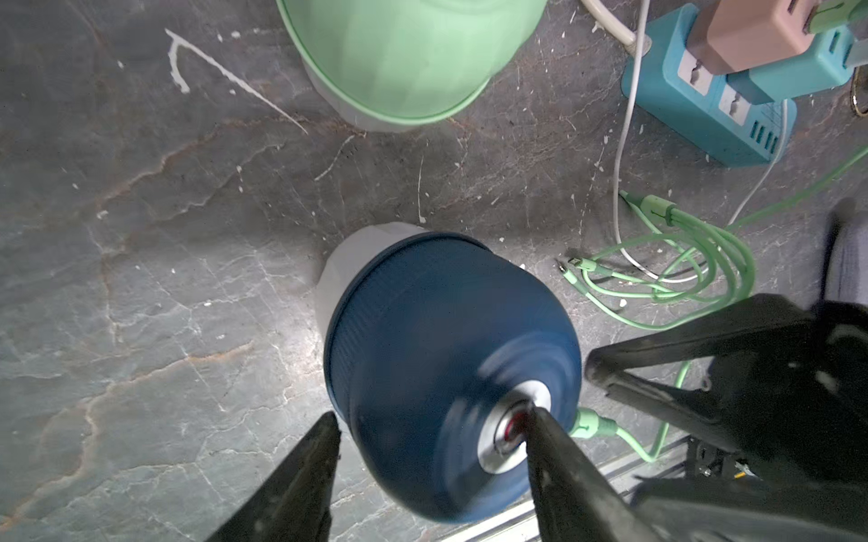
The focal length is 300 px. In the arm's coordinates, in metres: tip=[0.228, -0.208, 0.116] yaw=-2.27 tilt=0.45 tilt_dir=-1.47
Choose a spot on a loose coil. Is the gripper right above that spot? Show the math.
Loose coil: pixel (681, 262)
Going straight down, the gripper lands at: (433, 430)
Gap right in the image ≈ 0.278 m
Gap up in the image ≈ 0.019 m
Image right, in the arm's axes = (cos(yaw), sin(yaw)) = (cos(-2.27), sin(-2.27)) = (-0.644, -0.765)
Image up, in the arm's axes = (-sin(yaw), cos(yaw)) = (0.765, -0.644)
Move = gap right · image right + gap up · image up = 0.278 · (-0.644, -0.765) + 0.019 · (0.765, -0.644) = (-0.164, -0.225) m
Goal = tip + move = (0.228, -0.208) + (-0.164, -0.225) = (0.064, -0.433) m
Length of the move = √((-0.164)² + (-0.225)²) = 0.278 m
Lined up (within 0.02 m)? 0.278 ≥ 0.02, so no
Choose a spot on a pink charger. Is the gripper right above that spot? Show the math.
Pink charger: pixel (761, 33)
Going straight down, the gripper lands at: (433, 430)
Gap right in the image ≈ 0.214 m
Gap up in the image ≈ 0.159 m
Image right, in the arm's axes = (cos(yaw), sin(yaw)) = (cos(-2.27), sin(-2.27)) = (-0.644, -0.765)
Image up, in the arm's axes = (-sin(yaw), cos(yaw)) = (0.765, -0.644)
Move = gap right · image right + gap up · image up = 0.214 · (-0.644, -0.765) + 0.159 · (0.765, -0.644) = (-0.016, -0.266) m
Goal = tip + move = (0.228, -0.208) + (-0.016, -0.266) = (0.212, -0.474) m
Length of the move = √((-0.016)² + (-0.266)²) = 0.266 m
Lined up (within 0.02 m)? 0.266 ≥ 0.02, so no
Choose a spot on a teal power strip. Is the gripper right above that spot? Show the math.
Teal power strip: pixel (695, 108)
Going straight down, the gripper lands at: (433, 430)
Gap right in the image ≈ 0.228 m
Gap up in the image ≈ 0.133 m
Image right, in the arm's axes = (cos(yaw), sin(yaw)) = (cos(-2.27), sin(-2.27)) = (-0.644, -0.765)
Image up, in the arm's axes = (-sin(yaw), cos(yaw)) = (0.765, -0.644)
Move = gap right · image right + gap up · image up = 0.228 · (-0.644, -0.765) + 0.133 · (0.765, -0.644) = (-0.045, -0.260) m
Goal = tip + move = (0.228, -0.208) + (-0.045, -0.260) = (0.183, -0.468) m
Length of the move = √((-0.045)² + (-0.260)²) = 0.264 m
Lined up (within 0.02 m)? 0.264 ≥ 0.02, so no
